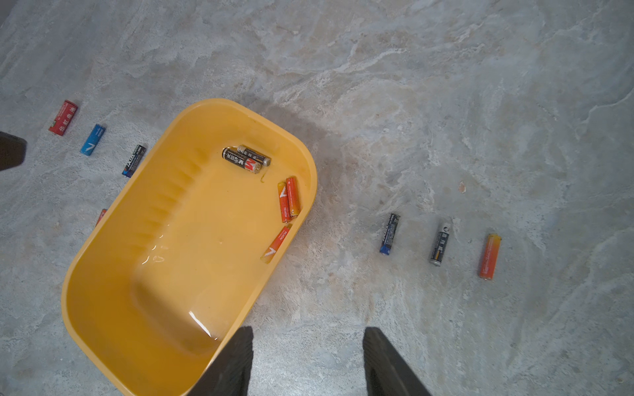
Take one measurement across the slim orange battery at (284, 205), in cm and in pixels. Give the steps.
True size ~ 4.7 cm
Opposite edges: (281, 181), (287, 223)
Size in pixels = sqrt((287 - 281)**2 + (223 - 181)**2) = 42 px
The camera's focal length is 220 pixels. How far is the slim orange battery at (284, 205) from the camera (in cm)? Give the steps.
Depth = focal length * true size / size in pixels = 220 * 4.7 / 42 = 24.6 cm
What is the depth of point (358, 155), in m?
0.270
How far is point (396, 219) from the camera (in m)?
0.241
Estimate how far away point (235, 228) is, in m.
0.267
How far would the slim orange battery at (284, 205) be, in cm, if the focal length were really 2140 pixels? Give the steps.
Depth = focal length * true size / size in pixels = 2140 * 4.7 / 42 = 239.5 cm
